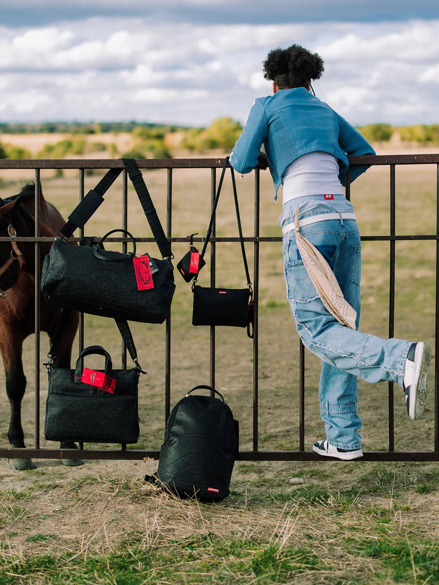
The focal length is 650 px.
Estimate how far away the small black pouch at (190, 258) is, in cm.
347.5
